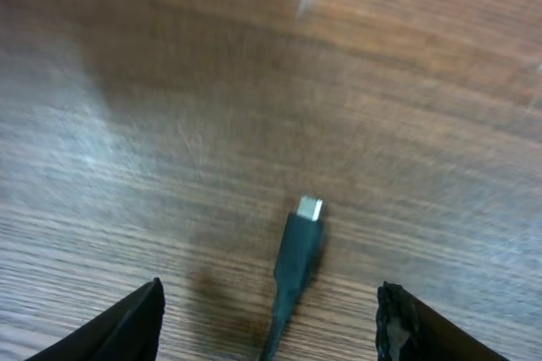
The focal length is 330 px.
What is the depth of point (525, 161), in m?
0.115
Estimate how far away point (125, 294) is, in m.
0.110
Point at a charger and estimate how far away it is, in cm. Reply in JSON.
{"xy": [296, 263], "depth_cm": 10.9}
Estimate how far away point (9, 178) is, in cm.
10.9
